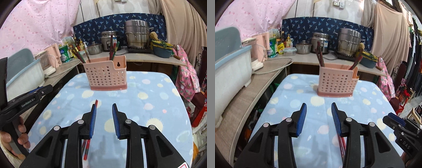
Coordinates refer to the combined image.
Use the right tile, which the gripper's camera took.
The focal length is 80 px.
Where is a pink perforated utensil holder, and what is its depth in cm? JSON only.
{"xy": [336, 82], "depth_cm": 33.5}
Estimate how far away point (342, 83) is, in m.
0.34
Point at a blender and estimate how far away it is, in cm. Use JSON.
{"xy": [253, 55], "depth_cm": 43.4}
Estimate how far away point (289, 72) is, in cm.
79.3
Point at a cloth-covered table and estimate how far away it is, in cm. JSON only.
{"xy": [295, 103], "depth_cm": 32.0}
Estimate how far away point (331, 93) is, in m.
0.37
